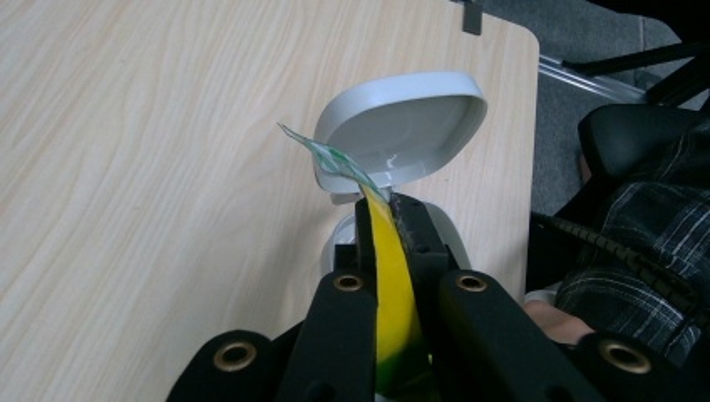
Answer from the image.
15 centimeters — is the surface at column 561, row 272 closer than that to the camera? No
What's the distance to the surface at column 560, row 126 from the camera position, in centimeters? 126.6 centimeters
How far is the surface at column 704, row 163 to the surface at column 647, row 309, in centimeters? 15.6 centimeters
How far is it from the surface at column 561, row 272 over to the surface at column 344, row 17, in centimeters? 33.4 centimeters
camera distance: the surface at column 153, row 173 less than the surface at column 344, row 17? Yes
